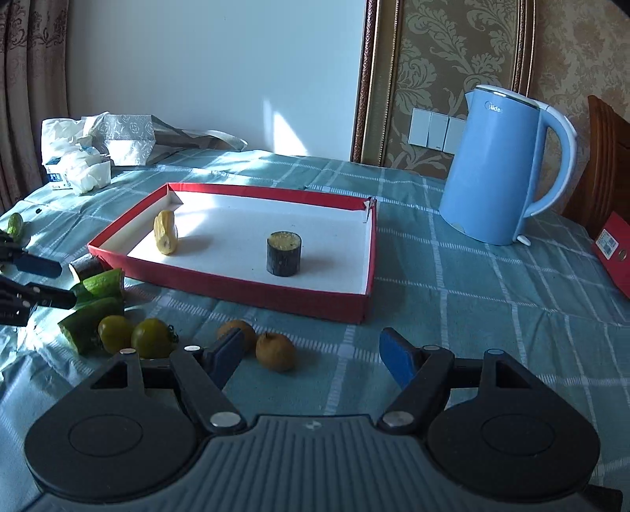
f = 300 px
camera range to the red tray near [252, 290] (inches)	9.8
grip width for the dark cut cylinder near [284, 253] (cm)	3.3
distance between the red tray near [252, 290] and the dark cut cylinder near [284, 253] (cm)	5.3
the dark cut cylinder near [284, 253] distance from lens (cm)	28.3
